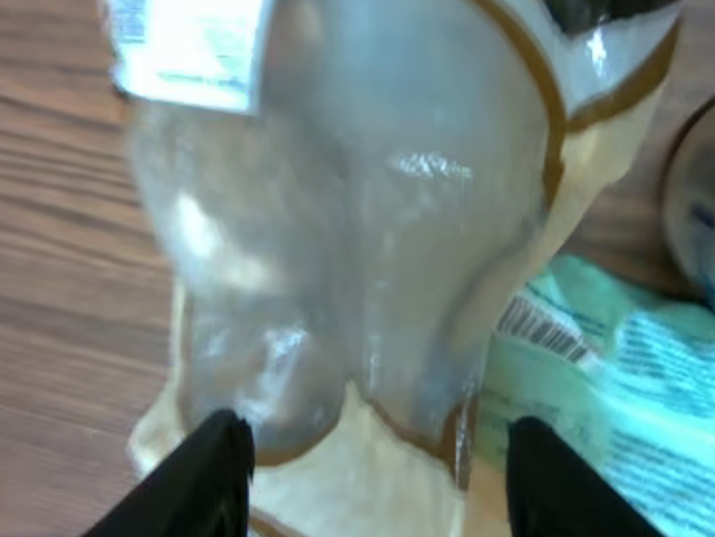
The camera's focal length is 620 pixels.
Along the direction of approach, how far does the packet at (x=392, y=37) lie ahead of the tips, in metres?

0.050 metres

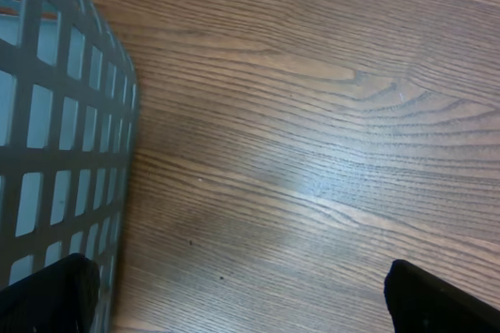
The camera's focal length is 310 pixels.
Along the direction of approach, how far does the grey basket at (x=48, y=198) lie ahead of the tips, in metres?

0.054 metres

